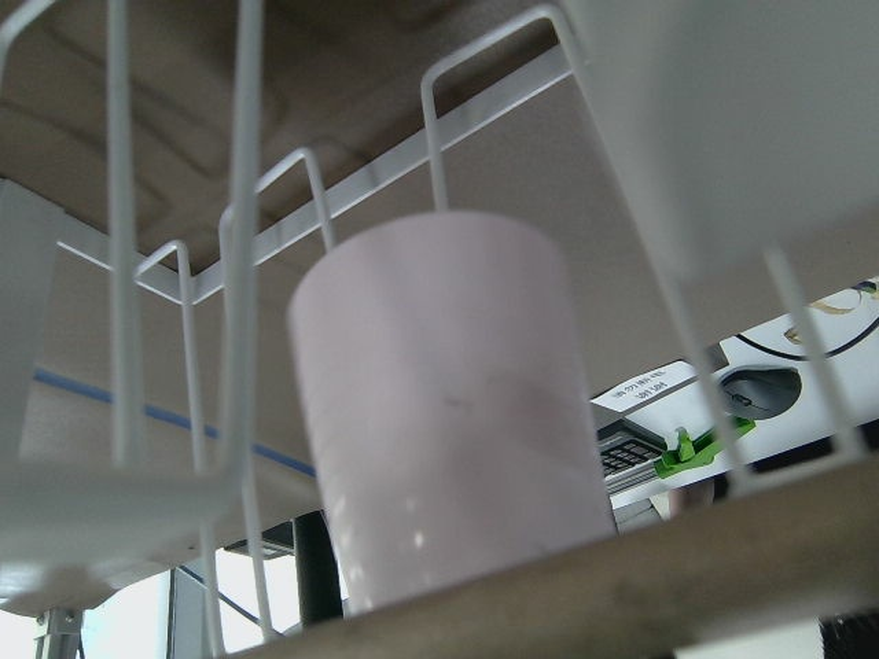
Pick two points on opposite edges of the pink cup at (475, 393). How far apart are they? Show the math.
Real size ≈ 5.9 cm
Endpoints: (308, 431), (581, 370)
Apparent size = √((581 − 308)² + (431 − 370)²) = 280 px
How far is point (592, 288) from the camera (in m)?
0.325
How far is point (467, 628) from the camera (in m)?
0.074
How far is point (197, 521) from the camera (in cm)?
7.4
